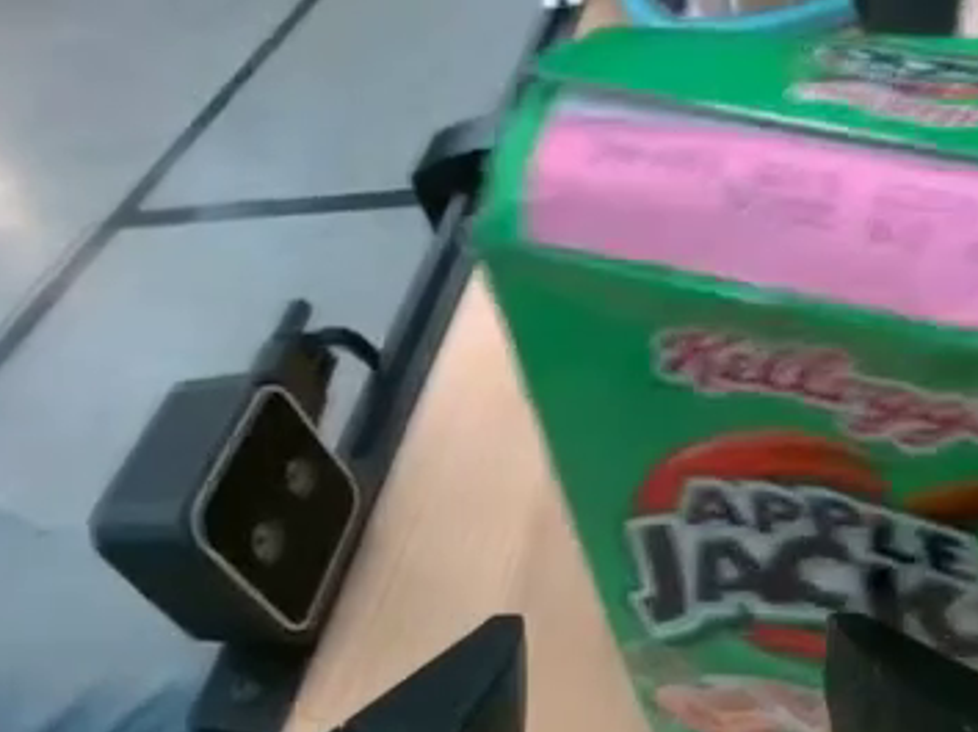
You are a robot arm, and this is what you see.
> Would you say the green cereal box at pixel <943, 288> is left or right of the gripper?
Right.
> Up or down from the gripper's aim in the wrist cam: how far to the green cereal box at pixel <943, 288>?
0.047 m up.
